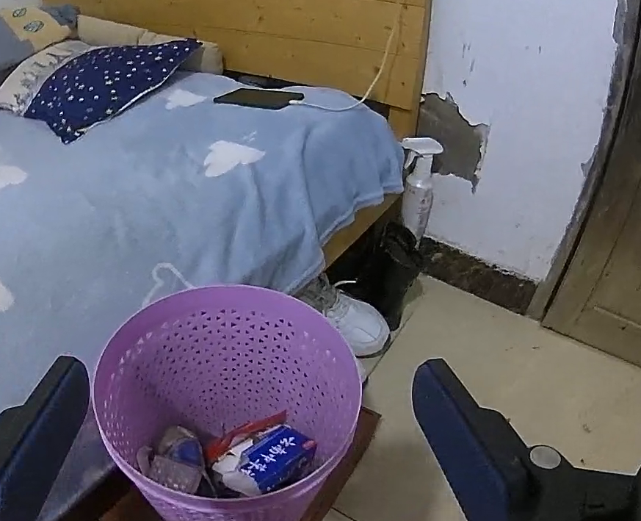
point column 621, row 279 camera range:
0.76 meters.
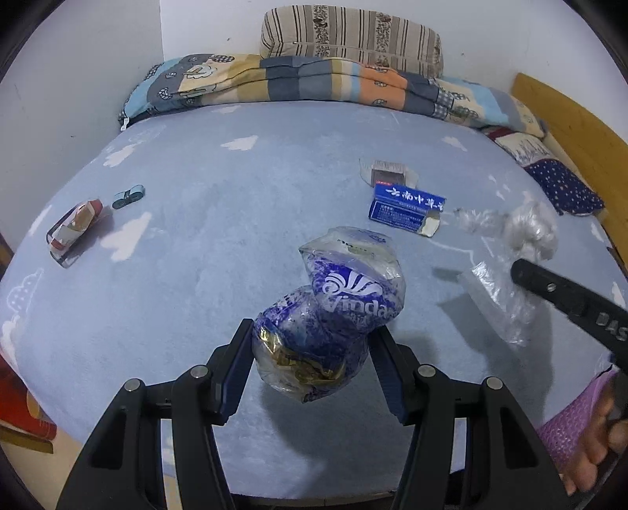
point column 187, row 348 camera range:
0.19 meters.
